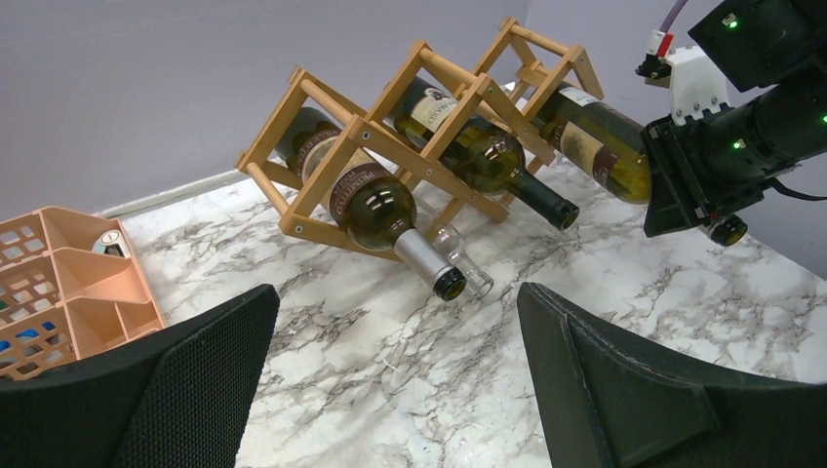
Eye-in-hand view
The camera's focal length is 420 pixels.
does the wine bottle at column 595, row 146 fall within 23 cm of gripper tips no
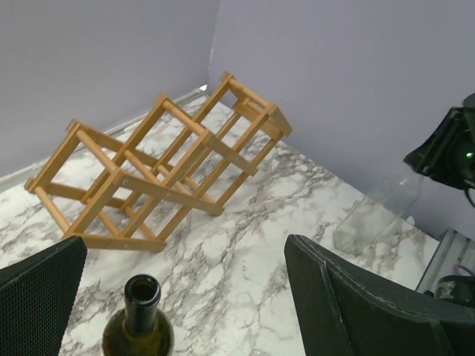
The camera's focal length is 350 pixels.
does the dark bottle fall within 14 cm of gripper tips no
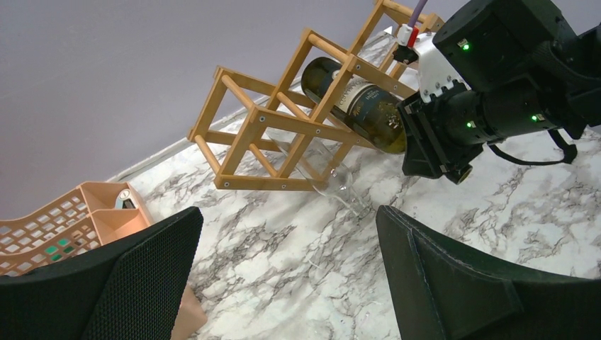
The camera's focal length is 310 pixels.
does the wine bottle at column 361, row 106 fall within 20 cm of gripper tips no
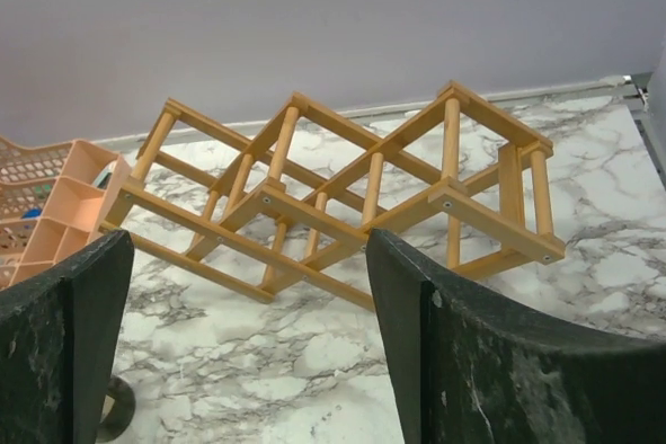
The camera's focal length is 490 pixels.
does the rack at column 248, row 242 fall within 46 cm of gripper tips yes
